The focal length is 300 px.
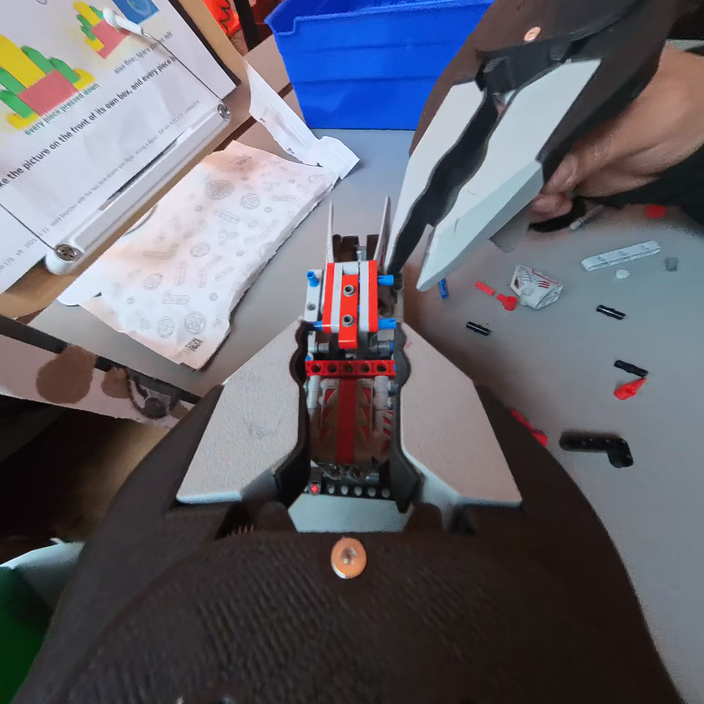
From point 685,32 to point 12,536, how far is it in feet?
2.50

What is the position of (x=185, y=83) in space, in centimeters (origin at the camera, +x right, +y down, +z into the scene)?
(-15.1, -24.3, 26.7)

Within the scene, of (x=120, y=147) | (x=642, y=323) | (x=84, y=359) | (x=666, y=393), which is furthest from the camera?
(x=120, y=147)

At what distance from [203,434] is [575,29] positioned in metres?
0.20

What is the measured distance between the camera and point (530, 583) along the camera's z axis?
47 mm

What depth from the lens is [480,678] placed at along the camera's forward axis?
0.04 metres

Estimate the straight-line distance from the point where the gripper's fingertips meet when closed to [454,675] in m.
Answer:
0.13

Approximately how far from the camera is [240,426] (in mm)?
79

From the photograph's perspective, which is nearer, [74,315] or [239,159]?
[74,315]

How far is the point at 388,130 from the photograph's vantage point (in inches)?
14.01

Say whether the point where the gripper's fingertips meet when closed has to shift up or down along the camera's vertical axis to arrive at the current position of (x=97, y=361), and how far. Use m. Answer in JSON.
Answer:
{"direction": "down", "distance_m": 0.019}

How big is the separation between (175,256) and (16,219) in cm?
10.1

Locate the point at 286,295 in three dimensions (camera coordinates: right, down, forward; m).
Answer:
(-0.059, -0.051, 0.265)

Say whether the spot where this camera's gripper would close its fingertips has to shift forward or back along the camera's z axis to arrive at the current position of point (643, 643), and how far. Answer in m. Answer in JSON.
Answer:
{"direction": "back", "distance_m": 0.108}

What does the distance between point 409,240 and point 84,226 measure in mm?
238

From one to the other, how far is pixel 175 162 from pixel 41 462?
261 millimetres

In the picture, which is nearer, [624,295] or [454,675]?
[454,675]

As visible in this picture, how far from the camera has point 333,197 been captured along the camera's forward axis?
315mm

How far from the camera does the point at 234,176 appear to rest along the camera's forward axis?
0.32 metres

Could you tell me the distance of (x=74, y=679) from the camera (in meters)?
0.04

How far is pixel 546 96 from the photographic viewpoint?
0.385ft

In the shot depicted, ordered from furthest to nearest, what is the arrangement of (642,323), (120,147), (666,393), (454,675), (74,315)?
(74,315)
(120,147)
(642,323)
(666,393)
(454,675)

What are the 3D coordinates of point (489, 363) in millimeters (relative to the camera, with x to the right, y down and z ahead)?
(96, 8, 207)

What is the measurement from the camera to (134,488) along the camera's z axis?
0.06 m

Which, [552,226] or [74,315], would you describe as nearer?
[552,226]

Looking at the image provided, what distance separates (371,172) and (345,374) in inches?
11.09

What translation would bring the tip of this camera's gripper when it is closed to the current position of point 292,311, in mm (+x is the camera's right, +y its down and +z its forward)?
(-51, -20, 103)
